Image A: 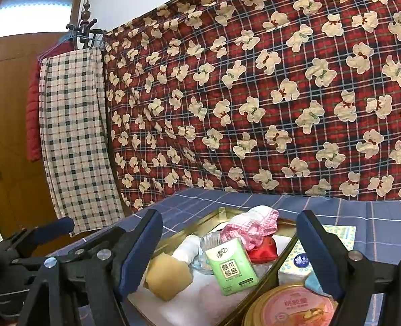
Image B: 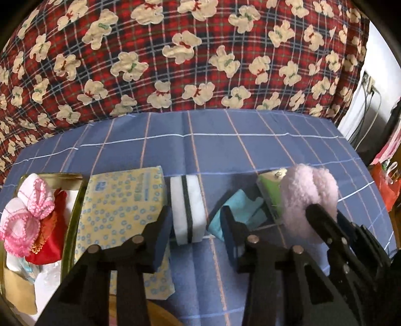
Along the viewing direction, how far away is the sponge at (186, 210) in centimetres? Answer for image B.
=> about 12.6 centimeters
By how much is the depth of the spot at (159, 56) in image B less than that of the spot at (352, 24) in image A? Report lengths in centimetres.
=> 7.2 centimeters
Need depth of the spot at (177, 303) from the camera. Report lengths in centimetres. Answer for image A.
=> about 25.1 centimeters
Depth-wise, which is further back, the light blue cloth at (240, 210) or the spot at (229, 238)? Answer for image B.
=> the light blue cloth at (240, 210)
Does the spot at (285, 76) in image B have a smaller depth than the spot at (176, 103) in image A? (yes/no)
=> yes
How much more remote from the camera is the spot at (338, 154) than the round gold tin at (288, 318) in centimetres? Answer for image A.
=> about 27.5 centimeters
